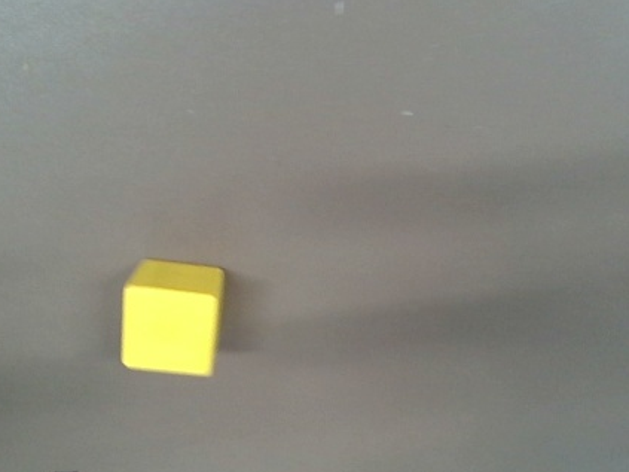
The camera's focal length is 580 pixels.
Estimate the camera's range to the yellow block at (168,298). 30.4 centimeters
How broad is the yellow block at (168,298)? 5.1 centimeters
